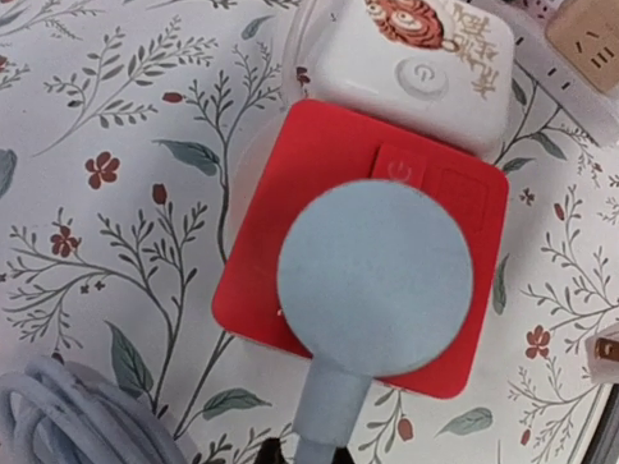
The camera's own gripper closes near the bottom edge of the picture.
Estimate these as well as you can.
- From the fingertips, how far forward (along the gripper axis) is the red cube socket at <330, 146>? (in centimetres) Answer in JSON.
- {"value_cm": 4.2}
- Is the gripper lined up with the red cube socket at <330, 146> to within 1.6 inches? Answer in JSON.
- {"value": false}
